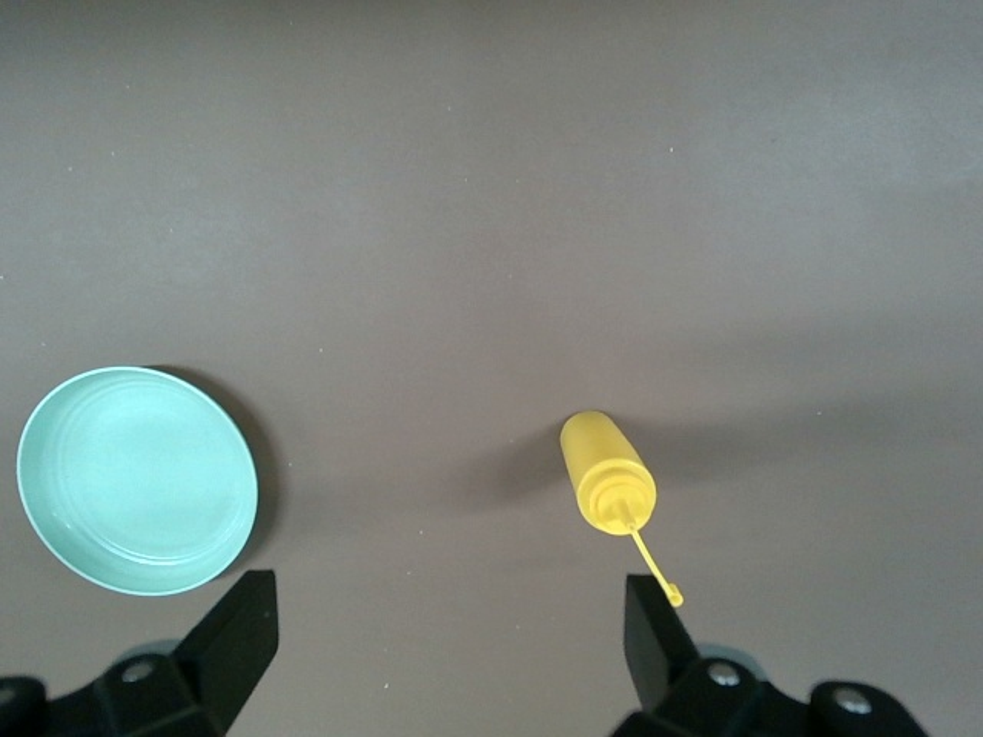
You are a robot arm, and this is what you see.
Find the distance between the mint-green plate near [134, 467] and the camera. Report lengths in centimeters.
about 50 centimeters
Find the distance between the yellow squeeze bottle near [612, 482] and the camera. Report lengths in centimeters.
about 35 centimeters
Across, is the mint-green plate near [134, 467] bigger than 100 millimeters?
yes
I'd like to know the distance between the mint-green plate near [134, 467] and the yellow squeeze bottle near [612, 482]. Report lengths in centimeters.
about 41 centimeters
